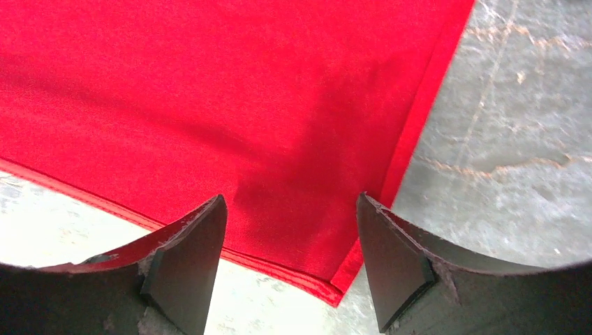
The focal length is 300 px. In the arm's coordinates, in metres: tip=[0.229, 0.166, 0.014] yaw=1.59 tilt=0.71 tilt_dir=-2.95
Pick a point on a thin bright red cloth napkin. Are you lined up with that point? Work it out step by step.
Thin bright red cloth napkin: pixel (179, 101)
Spot straight below the gripper: (293, 197)
Offset right in the picture ≈ -0.059 m
Offset up in the picture ≈ 0.049 m
Picture right, in the arm's axes = (cos(yaw), sin(yaw)) = (cos(1.59), sin(1.59)) = (-0.019, 1.000)
Picture up, in the arm's axes = (-sin(yaw), cos(yaw)) = (-1.000, -0.019)
Move = offset right × picture right + offset up × picture up = -0.059 × (-0.019, 1.000) + 0.049 × (-1.000, -0.019) = (-0.048, -0.060) m
Goal = tip + move = (0.229, 0.166) + (-0.048, -0.060) = (0.181, 0.106) m
Distance to move = √((-0.048)² + (-0.060)²) = 0.077 m
Lined up (within 0.02 m)? 0.077 ≥ 0.02, so no
